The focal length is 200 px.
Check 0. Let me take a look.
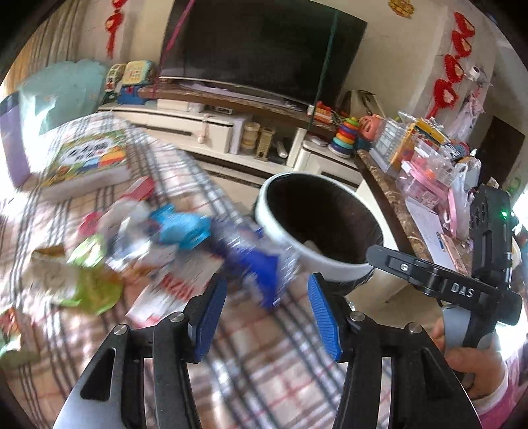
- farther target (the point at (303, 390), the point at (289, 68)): the point at (289, 68)
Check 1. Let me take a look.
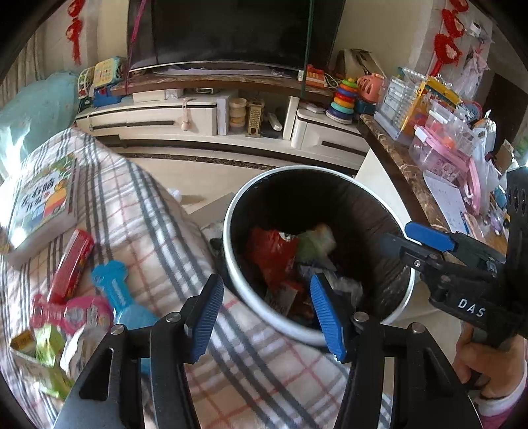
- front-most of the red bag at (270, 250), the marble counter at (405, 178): the red bag
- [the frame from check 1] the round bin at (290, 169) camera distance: 24.5cm
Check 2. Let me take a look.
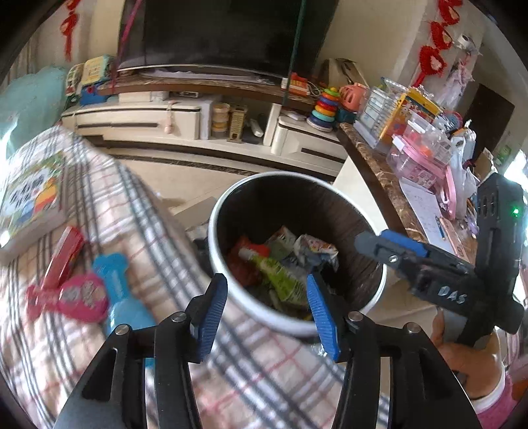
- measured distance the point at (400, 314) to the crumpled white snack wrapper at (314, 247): 75.8cm
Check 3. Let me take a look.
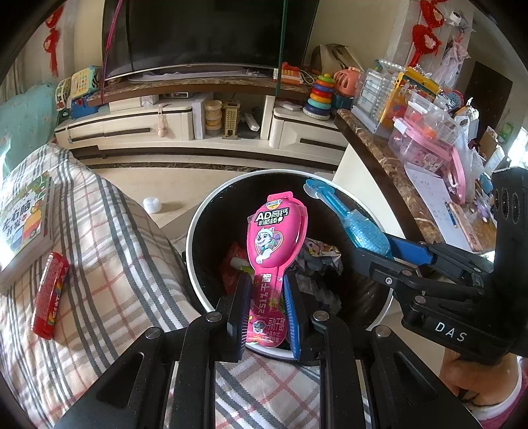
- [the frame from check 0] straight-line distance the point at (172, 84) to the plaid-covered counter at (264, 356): 147.3cm
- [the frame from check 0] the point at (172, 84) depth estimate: 100.3cm
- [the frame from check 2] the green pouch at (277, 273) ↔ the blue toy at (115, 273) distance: 17.4cm
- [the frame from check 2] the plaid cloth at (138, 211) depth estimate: 19.7cm
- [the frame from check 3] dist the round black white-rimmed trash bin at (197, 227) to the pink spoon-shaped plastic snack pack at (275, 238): 9.0cm
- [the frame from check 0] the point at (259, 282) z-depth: 16.4cm
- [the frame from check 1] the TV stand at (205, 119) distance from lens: 94.4cm
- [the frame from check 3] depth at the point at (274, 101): 92.5cm
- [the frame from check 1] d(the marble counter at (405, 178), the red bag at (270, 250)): 47.1cm
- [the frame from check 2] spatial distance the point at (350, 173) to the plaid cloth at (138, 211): 78.3cm
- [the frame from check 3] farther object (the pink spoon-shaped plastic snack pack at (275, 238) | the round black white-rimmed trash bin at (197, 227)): the round black white-rimmed trash bin
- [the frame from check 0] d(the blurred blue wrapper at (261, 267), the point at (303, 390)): 12.0cm
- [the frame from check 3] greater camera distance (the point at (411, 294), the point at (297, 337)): the point at (411, 294)
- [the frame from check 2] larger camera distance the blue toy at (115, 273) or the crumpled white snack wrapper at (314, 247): the crumpled white snack wrapper
